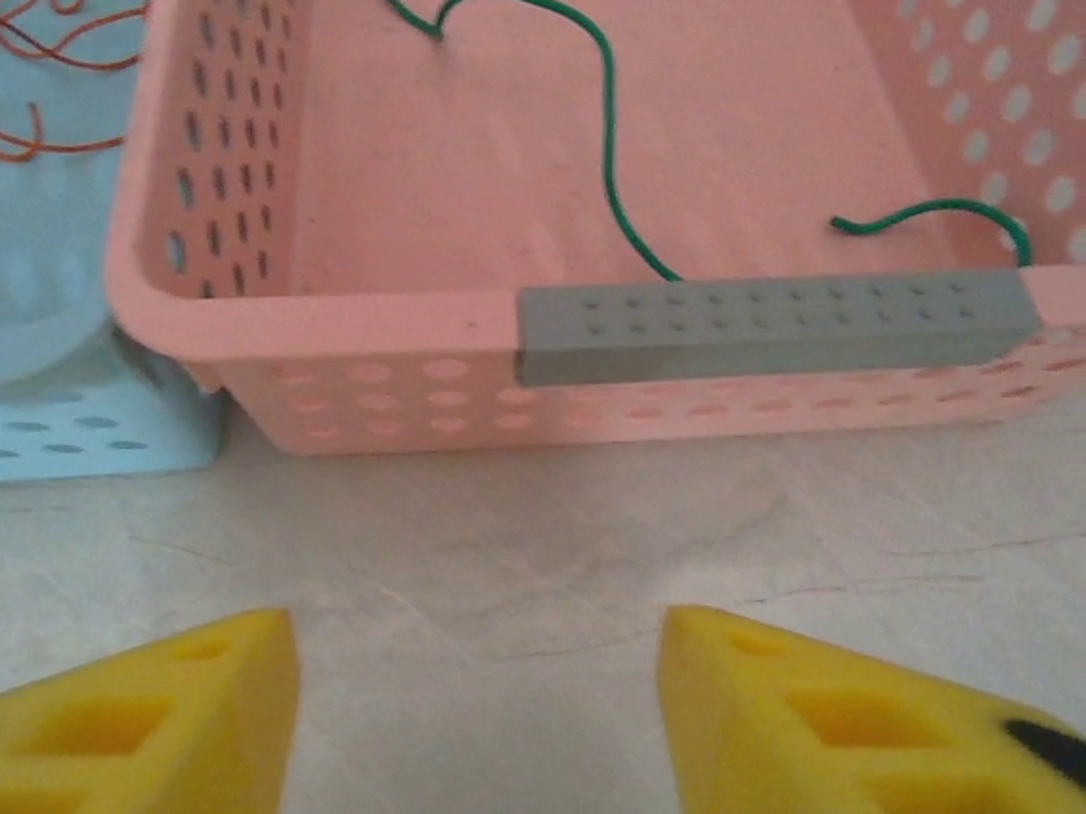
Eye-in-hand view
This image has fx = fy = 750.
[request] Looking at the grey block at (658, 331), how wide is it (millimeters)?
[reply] 15mm
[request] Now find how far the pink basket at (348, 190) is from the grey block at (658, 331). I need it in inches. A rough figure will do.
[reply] 6in
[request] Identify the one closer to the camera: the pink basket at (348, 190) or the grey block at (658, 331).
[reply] the grey block
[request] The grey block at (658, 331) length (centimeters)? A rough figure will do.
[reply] 8cm
